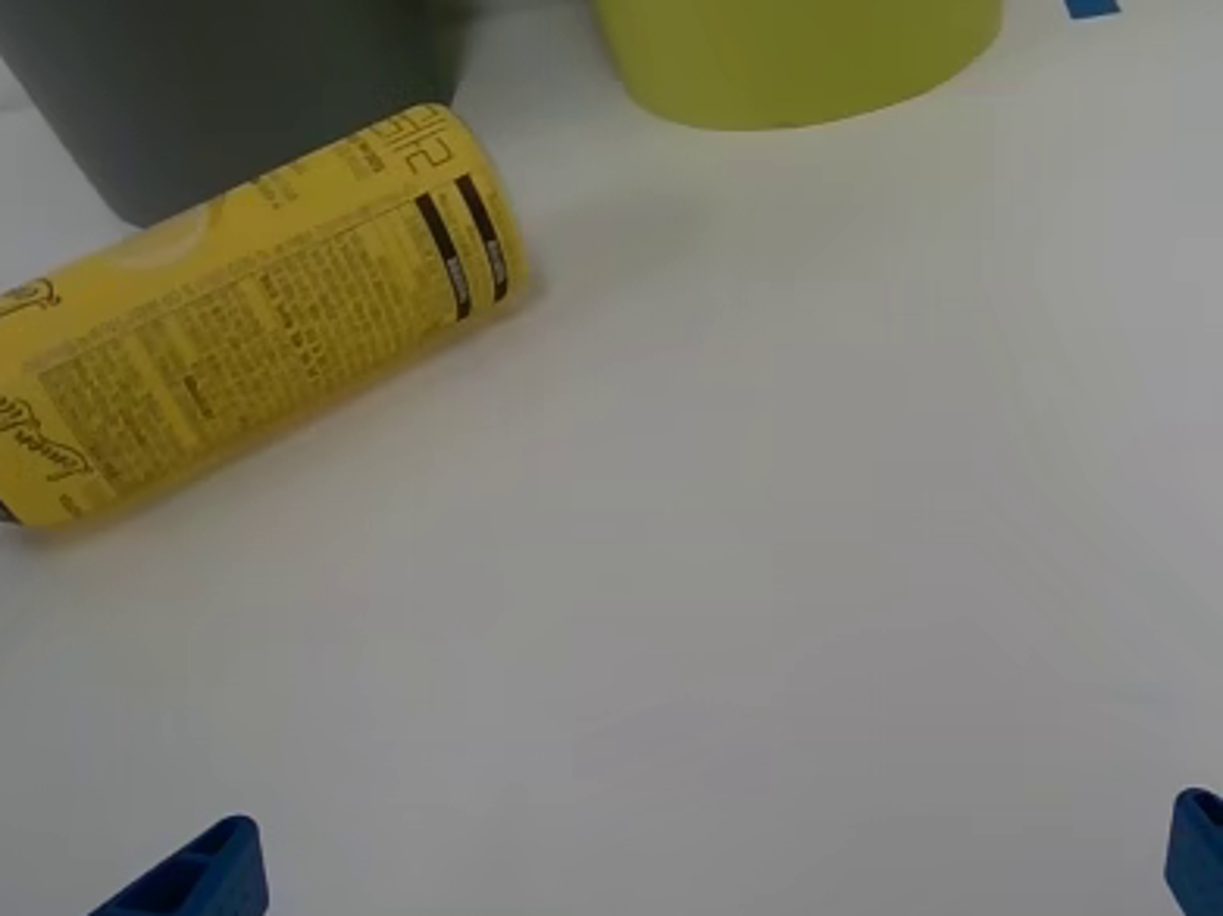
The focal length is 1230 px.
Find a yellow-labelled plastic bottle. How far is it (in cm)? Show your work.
Pixel: (182, 345)
Endpoints: (180, 217), (275, 424)
Size in the image = sqrt((275 - 180)^2 + (424 - 217)^2) = 228 px
True size: about 6.3 cm
Depth = focal length * true size / size in the image = 1230 * 6.3 / 228 = 34.0 cm
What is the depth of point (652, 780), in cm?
25.3
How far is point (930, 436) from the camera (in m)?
0.315
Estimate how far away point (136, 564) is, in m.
0.336
